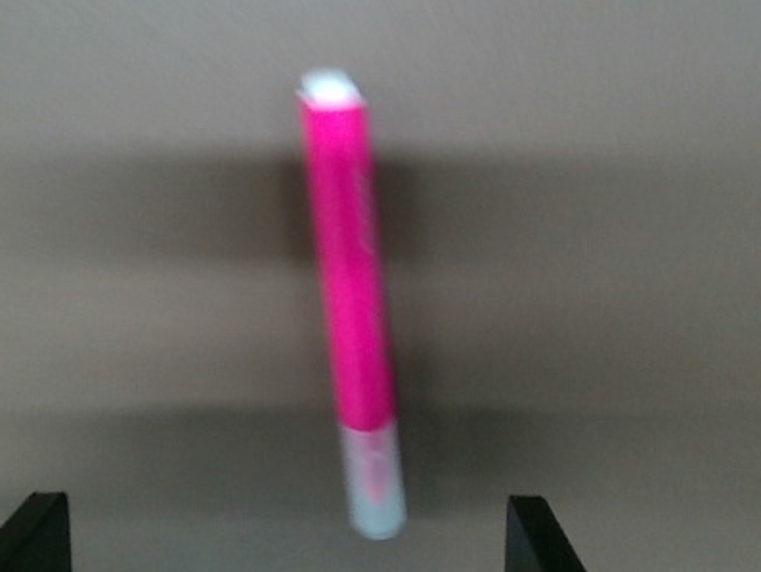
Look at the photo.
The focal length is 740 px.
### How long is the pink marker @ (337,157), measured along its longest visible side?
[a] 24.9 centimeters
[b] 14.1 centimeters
[b]

